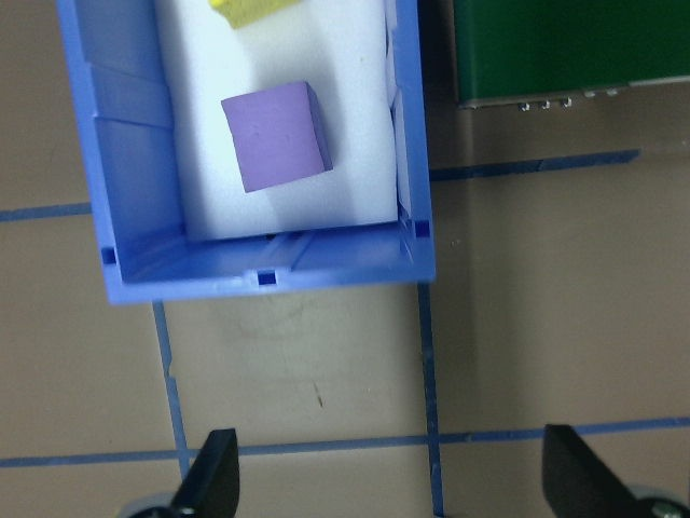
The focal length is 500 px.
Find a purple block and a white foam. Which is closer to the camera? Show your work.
Purple block: at (276, 128), depth ~ 33.9 cm
White foam: at (321, 42), depth ~ 37.4 cm
Comparison: 33.9 < 37.4
Closer to the camera: purple block
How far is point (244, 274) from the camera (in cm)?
30.3
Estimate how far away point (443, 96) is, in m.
0.403
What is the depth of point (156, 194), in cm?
35.7
